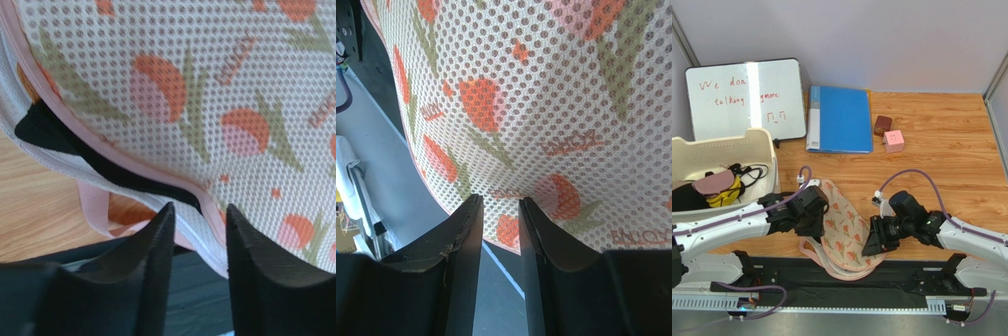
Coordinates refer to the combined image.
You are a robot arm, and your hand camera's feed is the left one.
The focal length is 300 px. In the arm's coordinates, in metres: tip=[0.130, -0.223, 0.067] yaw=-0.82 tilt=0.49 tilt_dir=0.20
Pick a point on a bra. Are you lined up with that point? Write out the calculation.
Bra: at (47, 133)
Spot straight below the gripper: (195, 200)
Error right in the picture ≈ -0.065 m
Error up in the picture ≈ 0.037 m
Picture right, in the arm's axes = (cos(yaw), sin(yaw)) = (cos(-0.82), sin(-0.82)) = (0.682, -0.731)
Picture up, in the arm's axes = (-sin(yaw), cos(yaw)) = (0.731, 0.682)
Move = error right × picture right + error up × picture up = -0.065 × (0.682, -0.731) + 0.037 × (0.731, 0.682) = (-0.017, 0.073) m
Target = tip + move = (0.130, -0.223) + (-0.017, 0.073) = (0.113, -0.150) m
Distance to move = √((-0.017)² + 0.073²) = 0.075 m
Lined up (within 0.02 m)? 0.075 ≥ 0.02, so no
